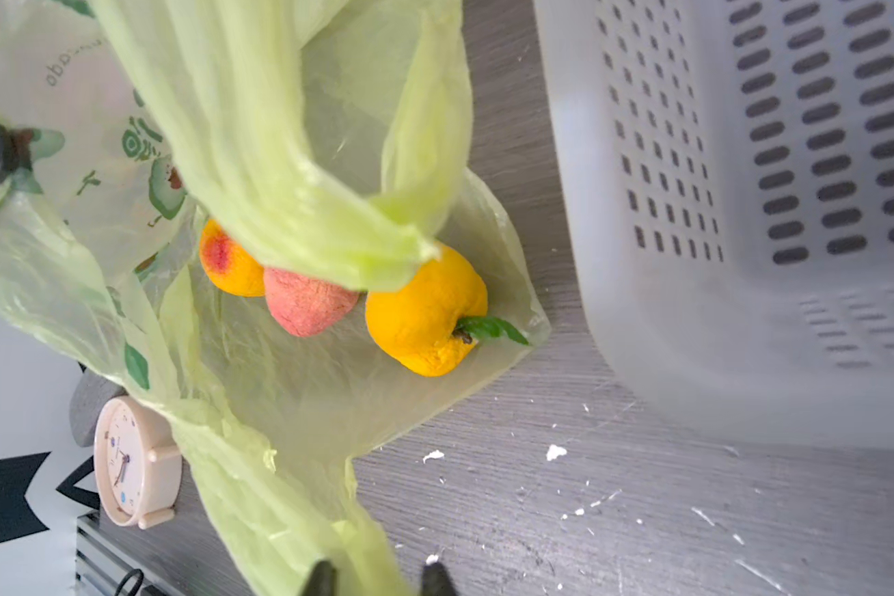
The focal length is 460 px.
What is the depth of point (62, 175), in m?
0.189
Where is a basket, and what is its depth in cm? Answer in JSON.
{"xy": [810, 83], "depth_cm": 17.4}
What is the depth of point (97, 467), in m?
0.511
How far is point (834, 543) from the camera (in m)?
0.169
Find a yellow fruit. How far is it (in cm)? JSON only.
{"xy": [414, 316], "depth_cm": 19.8}
